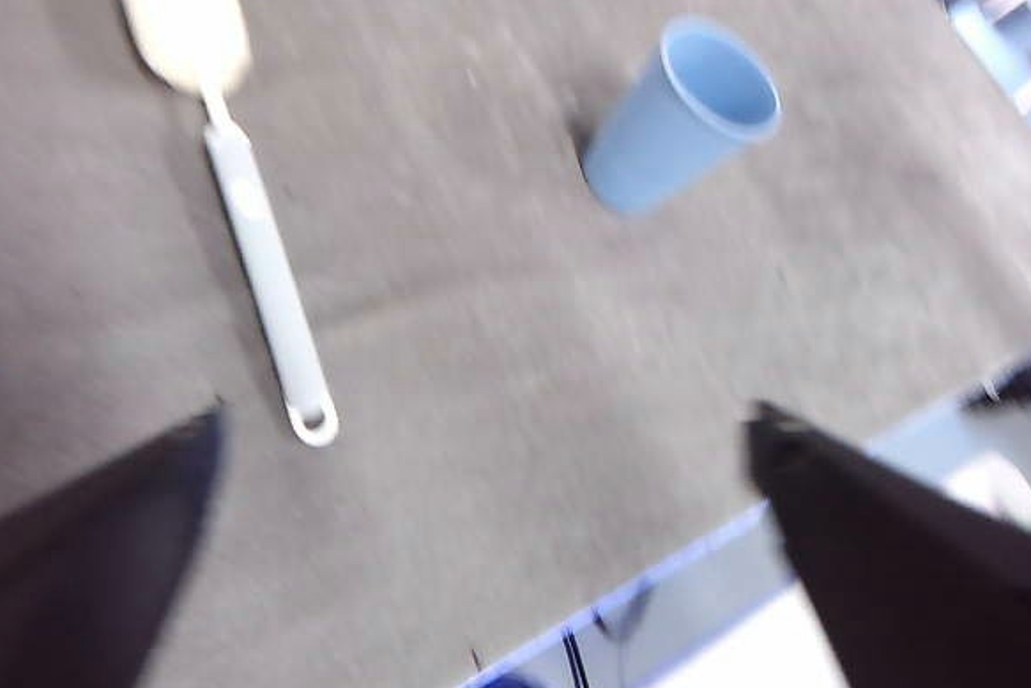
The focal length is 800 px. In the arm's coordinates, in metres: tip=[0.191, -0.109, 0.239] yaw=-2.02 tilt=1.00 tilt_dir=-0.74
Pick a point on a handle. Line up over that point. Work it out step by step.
Handle: at (312, 416)
Spot straight below the gripper: (244, 643)
Gap right in the picture ≈ 0.013 m
Gap up in the picture ≈ 0.094 m
Picture right, in the arm's axes = (cos(yaw), sin(yaw)) = (cos(-2.02), sin(-2.02)) = (-0.434, -0.901)
Picture up, in the arm's axes = (-sin(yaw), cos(yaw)) = (0.901, -0.434)
Move = gap right * picture right + gap up * picture up = 0.013 * (-0.434, -0.901) + 0.094 * (0.901, -0.434) = (0.079, -0.053) m
New position = tip + move = (0.191, -0.109) + (0.079, -0.053) = (0.270, -0.162) m
Distance to move = sqrt(0.079^2 + (-0.053)^2) = 0.095 m
Lined up before moving (within 0.02 m)? 0.095 >= 0.02, so no
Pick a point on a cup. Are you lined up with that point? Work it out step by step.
Cup: at (671, 135)
Spot straight below the gripper: (244, 643)
Gap right in the picture ≈ 0.179 m
Gap up in the picture ≈ 0.260 m
Picture right, in the arm's axes = (cos(yaw), sin(yaw)) = (cos(-2.02), sin(-2.02)) = (-0.434, -0.901)
Picture up, in the arm's axes = (-sin(yaw), cos(yaw)) = (0.901, -0.434)
Move = gap right * picture right + gap up * picture up = 0.179 * (-0.434, -0.901) + 0.260 * (0.901, -0.434) = (0.157, -0.274) m
New position = tip + move = (0.191, -0.109) + (0.157, -0.274) = (0.348, -0.383) m
Distance to move = sqrt(0.157^2 + (-0.274)^2) = 0.316 m
Lined up (within 0.02 m)? 0.316 >= 0.02, so no
